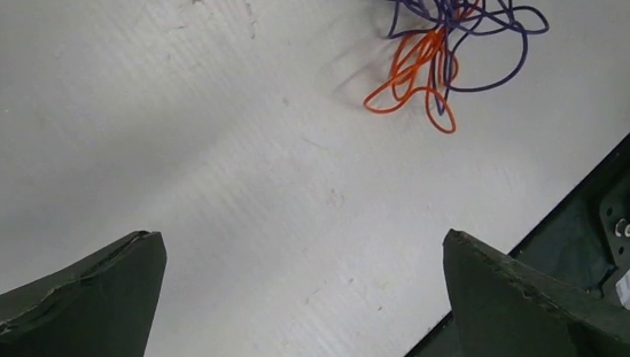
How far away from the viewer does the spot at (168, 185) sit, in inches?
8 inches
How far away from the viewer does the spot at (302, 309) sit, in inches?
10 inches
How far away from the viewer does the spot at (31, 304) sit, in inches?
3 inches
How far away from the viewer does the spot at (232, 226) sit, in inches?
9 inches
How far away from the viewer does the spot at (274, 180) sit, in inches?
9 inches
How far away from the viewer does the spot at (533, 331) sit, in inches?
4 inches
